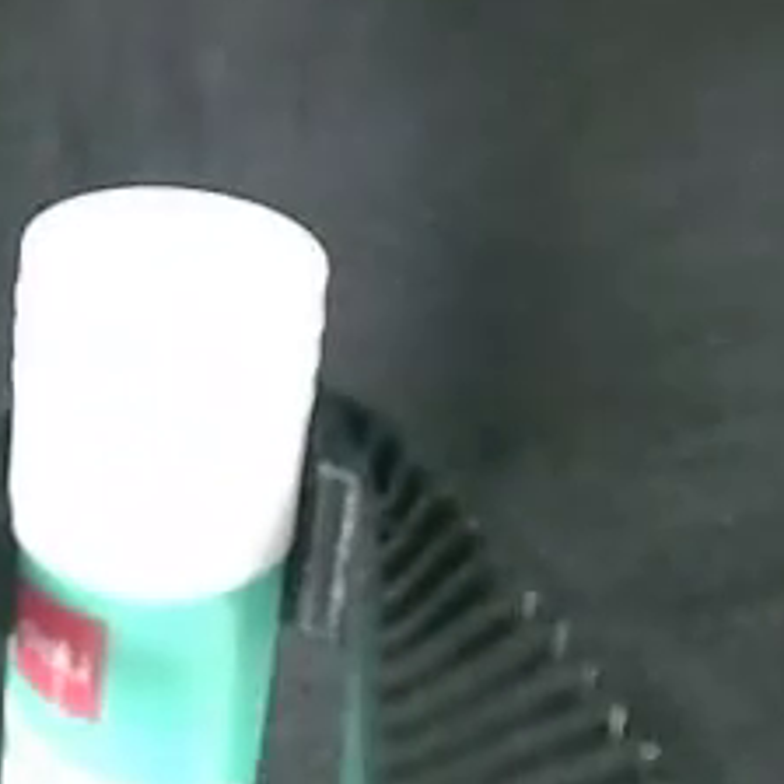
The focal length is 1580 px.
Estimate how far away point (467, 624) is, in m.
0.105
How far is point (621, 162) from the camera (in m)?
0.171
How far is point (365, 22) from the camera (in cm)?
17.1
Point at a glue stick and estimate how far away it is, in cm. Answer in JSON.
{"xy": [141, 502], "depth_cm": 12.0}
